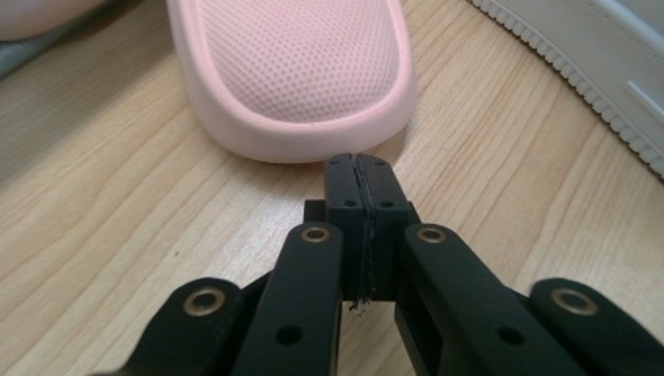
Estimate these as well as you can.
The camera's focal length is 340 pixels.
Report the depth value at the slanting slipper at (299, 71). Measure in inches. Reply in plain English. -> 4.2 in from the camera.
Check: point (354, 119) nearer than 8 in to camera? -> Yes
What depth does the camera see point (113, 237) at? Measure in inches. Reply in plain English. -> It's 4.7 in away.
Give the 3D distance separating point (168, 271) and the slanting slipper at (299, 71). Measure in inches. Reply in plain English. -> roughly 3.1 in
In this picture, how far from the camera is point (620, 47)? Measure in inches. Reply in plain English. -> I'd estimate 5.0 in.
Point (168, 271) is how far from the camera? Measure in inches. Reply in plain English. -> Its depth is about 4.5 in.
Estimate the camera's range to point (121, 260). Measure in inches. Reply in plain English. -> It's roughly 4.5 in from the lens.
